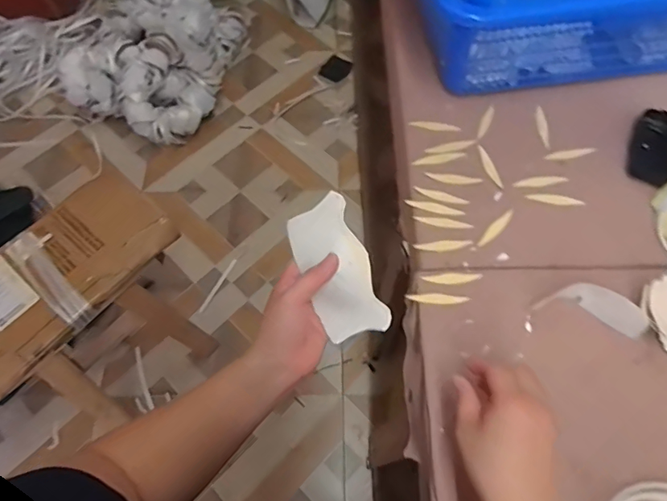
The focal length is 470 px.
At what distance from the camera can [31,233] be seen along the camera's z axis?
810 mm

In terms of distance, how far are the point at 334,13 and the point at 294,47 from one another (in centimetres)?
22.0

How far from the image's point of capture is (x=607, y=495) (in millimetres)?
426

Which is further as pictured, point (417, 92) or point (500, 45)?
point (417, 92)

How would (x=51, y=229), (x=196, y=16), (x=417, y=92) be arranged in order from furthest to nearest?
(x=196, y=16)
(x=51, y=229)
(x=417, y=92)

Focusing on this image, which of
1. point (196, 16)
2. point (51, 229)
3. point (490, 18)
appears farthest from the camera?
point (196, 16)

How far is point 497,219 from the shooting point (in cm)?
56.7

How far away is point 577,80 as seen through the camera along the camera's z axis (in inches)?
25.90

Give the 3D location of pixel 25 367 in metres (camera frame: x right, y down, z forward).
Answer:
(-0.484, 0.184, 0.725)

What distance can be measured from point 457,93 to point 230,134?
38.84 inches

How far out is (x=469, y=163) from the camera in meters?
0.600

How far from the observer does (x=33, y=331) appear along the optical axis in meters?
0.736

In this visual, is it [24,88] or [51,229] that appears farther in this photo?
[24,88]

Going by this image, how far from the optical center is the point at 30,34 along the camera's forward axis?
5.205ft

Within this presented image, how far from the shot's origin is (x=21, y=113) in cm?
152.4

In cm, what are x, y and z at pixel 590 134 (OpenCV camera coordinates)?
(33.6, -15.2, 61.7)

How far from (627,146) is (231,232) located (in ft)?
3.309

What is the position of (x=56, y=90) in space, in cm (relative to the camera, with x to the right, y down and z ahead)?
(-91.3, -52.7, 152.5)

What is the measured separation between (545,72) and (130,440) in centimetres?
64.8

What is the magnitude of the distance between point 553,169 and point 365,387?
28.55 inches

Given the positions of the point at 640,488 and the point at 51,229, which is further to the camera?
the point at 51,229

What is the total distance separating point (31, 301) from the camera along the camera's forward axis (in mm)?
753

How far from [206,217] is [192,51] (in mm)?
514
